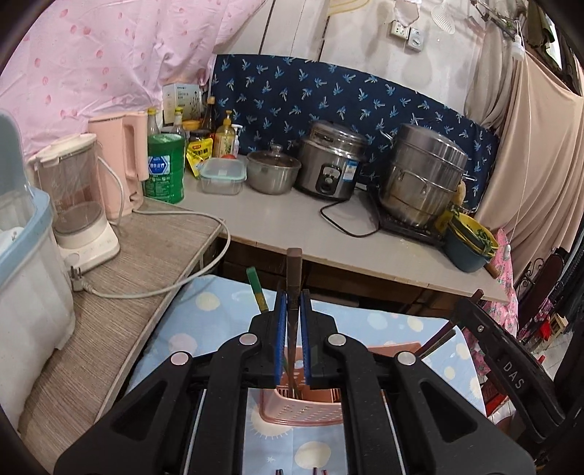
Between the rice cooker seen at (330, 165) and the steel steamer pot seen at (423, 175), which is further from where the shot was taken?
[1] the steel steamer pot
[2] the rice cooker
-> [2]
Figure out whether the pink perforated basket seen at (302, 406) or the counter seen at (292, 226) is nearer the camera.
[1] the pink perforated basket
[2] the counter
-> [1]
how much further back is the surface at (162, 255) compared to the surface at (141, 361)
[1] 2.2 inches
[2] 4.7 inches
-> [2]
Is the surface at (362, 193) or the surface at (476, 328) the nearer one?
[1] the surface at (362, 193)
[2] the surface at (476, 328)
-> [2]
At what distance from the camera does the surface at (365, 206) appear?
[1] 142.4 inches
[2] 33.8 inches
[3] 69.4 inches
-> [2]
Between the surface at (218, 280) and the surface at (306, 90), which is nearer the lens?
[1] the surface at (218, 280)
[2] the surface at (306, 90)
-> [1]
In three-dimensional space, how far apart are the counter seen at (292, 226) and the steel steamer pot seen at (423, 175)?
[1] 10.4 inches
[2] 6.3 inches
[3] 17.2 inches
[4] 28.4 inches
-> [3]
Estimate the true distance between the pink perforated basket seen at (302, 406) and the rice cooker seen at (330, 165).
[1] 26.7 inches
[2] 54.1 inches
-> [1]
